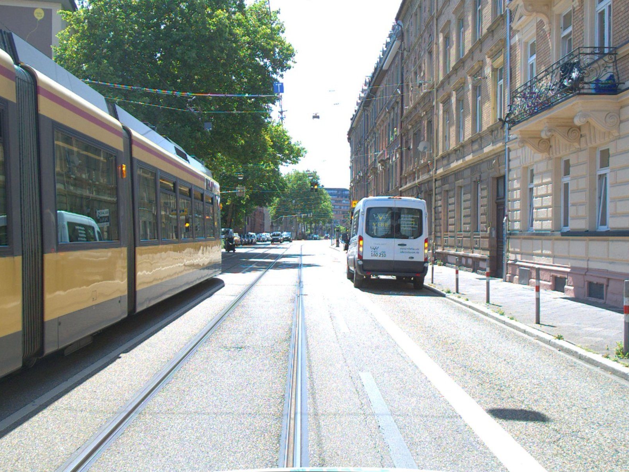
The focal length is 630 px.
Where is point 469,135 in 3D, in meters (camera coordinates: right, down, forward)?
(6.16, -3.79, 25.33)

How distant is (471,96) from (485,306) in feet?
44.2

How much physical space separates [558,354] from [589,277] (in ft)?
21.9

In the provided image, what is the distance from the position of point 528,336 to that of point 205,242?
346 inches

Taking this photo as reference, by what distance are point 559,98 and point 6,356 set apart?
50.2 ft

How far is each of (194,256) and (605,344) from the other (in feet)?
29.4

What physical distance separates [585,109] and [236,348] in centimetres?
914

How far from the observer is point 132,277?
30.6 ft

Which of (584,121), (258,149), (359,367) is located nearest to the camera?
(359,367)

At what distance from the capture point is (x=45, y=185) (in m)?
6.32

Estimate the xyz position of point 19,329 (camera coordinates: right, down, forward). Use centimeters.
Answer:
(-257, 77, 550)

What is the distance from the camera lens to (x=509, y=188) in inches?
798

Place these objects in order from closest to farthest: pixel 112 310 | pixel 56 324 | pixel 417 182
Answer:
pixel 56 324 < pixel 112 310 < pixel 417 182

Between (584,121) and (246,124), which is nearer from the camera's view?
(584,121)

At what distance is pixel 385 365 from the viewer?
7478mm

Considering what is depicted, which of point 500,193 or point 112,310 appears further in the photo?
point 500,193

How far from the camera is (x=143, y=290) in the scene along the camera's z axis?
396 inches

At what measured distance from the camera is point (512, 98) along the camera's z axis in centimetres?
2015

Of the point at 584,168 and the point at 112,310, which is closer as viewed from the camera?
the point at 112,310

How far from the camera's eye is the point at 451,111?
2823cm

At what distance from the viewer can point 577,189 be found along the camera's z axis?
15.5 m

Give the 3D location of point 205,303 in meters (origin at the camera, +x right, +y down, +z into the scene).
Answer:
(-2.35, 1.39, 13.70)

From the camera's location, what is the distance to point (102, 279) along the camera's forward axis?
783 centimetres
